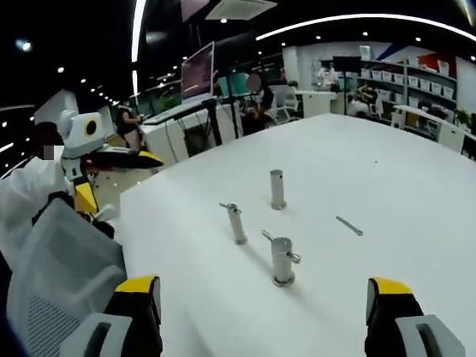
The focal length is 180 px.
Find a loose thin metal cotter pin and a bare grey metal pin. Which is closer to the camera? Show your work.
Loose thin metal cotter pin: at (349, 225), depth ≈ 24.7 cm
Bare grey metal pin: at (277, 187), depth ≈ 28.4 cm
Compare the depths: 24.7 < 28.4
Closer to the camera: loose thin metal cotter pin
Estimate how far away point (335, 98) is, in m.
3.249
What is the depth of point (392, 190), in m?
0.300
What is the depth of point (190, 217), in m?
0.316
